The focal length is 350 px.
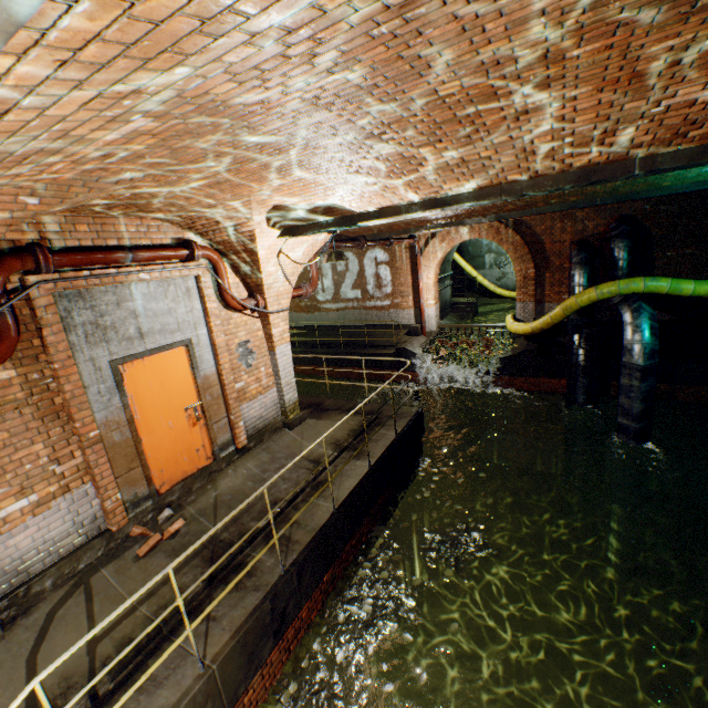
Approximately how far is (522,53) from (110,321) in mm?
5160

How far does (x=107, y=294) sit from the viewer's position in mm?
4688

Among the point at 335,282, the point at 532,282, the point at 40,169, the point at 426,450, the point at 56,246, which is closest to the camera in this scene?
the point at 40,169

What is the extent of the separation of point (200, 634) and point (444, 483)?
35.9 feet

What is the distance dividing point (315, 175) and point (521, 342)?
11.2m

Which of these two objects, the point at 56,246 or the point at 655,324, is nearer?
the point at 56,246

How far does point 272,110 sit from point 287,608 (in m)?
5.37

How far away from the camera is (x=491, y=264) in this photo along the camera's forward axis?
22.7 meters

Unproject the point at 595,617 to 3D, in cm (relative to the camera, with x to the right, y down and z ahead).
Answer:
(594, 648, 870)

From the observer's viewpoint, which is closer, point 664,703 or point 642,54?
point 642,54

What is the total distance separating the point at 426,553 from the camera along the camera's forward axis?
381 inches

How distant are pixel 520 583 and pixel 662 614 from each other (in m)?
3.14

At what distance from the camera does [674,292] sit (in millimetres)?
8680

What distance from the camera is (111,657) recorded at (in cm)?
371

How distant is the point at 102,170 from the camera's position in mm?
2799

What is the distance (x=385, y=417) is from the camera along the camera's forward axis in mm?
8641

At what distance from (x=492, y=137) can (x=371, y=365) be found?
12.0 m

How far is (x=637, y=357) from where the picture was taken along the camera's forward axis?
7855 millimetres

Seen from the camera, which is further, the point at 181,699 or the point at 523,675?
the point at 523,675

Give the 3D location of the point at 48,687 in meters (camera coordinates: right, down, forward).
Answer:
(-3.00, 3.28, 3.48)

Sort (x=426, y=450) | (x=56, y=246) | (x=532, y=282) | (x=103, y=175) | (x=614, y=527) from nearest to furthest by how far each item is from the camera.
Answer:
(x=103, y=175) → (x=56, y=246) → (x=614, y=527) → (x=532, y=282) → (x=426, y=450)

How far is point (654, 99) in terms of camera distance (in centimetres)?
262

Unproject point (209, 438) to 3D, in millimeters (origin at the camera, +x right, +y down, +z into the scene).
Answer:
(-2504, 1468, 6141)
